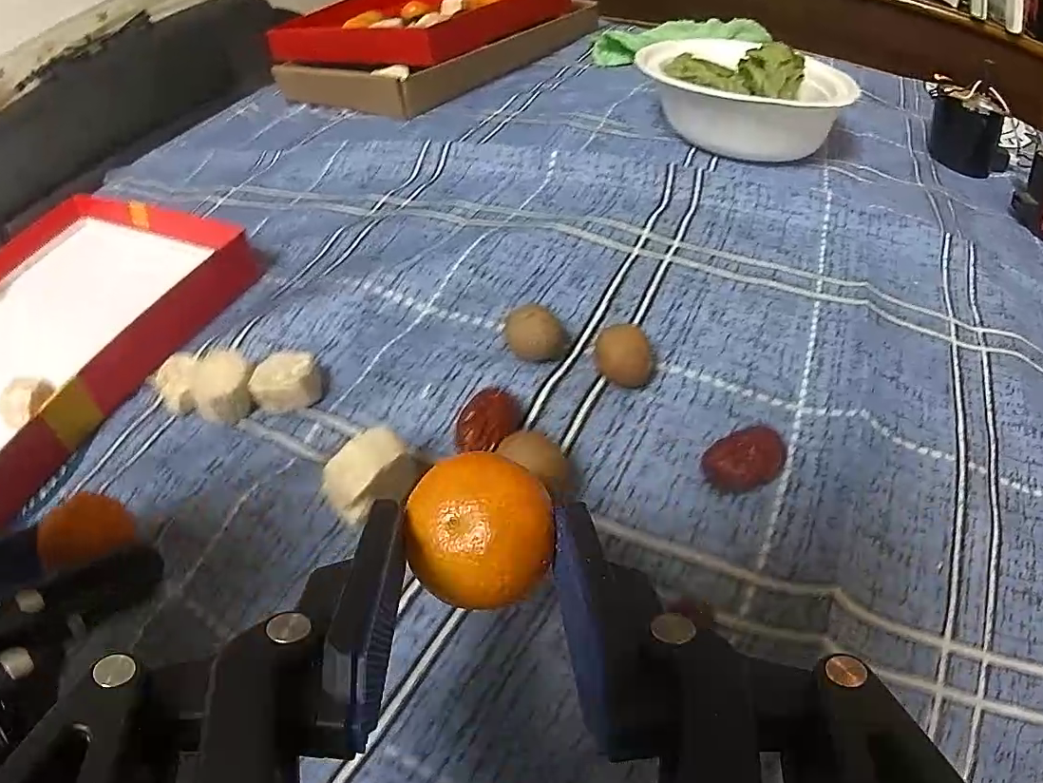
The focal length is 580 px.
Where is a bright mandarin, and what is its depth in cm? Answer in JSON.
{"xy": [480, 529], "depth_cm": 10.7}
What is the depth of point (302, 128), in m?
0.467
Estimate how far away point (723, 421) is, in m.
0.187
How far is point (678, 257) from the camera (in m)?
0.254
